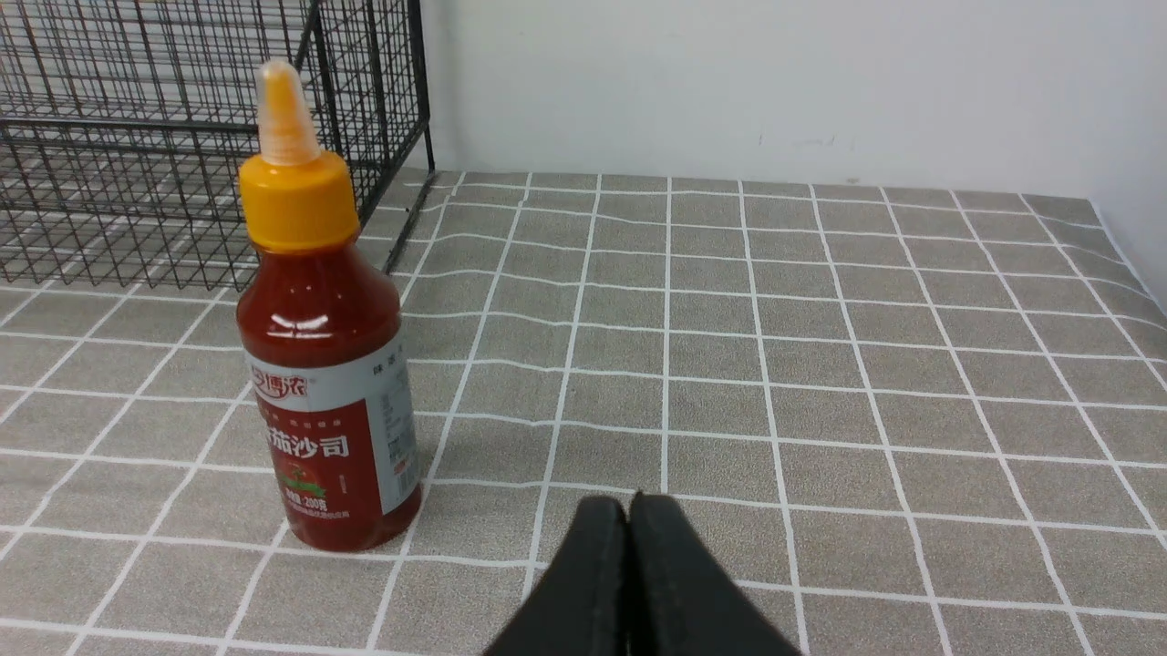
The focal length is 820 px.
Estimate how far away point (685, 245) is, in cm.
49.2
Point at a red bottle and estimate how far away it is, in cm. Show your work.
Position in the image: (317, 315)
Edges: (238, 324), (394, 287)
Apparent size = √((394 − 238)² + (324 − 287)²) = 160 px
True size ≈ 4.8 cm
Depth = focal length × true size ÷ apparent size = 820 × 4.8 ÷ 160 = 24.6 cm
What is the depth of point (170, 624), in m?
0.280
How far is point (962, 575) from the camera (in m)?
0.301
